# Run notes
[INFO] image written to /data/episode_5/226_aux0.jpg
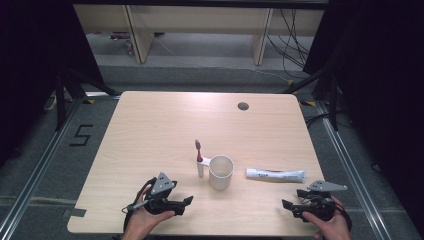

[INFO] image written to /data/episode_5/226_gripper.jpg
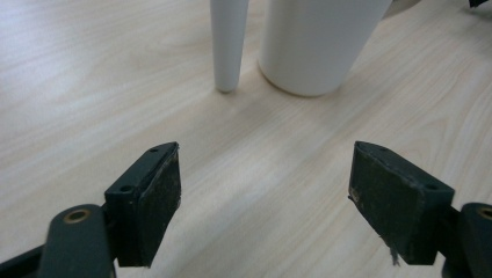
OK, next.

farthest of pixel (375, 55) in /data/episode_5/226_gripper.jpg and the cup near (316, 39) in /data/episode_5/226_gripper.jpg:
Pixel (375, 55) in /data/episode_5/226_gripper.jpg.
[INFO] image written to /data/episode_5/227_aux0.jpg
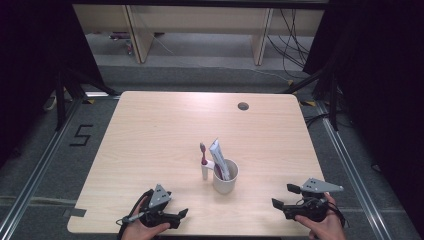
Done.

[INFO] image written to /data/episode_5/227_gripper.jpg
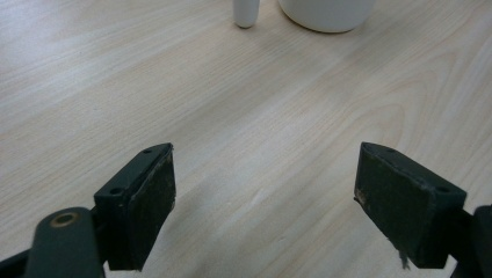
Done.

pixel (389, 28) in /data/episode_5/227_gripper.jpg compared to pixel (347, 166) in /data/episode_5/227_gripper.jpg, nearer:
Pixel (347, 166) in /data/episode_5/227_gripper.jpg.
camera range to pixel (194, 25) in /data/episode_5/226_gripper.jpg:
22.6 centimetres.
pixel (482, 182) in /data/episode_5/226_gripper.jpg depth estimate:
16.4 centimetres.
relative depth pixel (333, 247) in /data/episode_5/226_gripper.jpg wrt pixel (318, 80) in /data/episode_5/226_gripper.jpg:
-4.4 centimetres.
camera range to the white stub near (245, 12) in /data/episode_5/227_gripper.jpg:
17.0 centimetres.
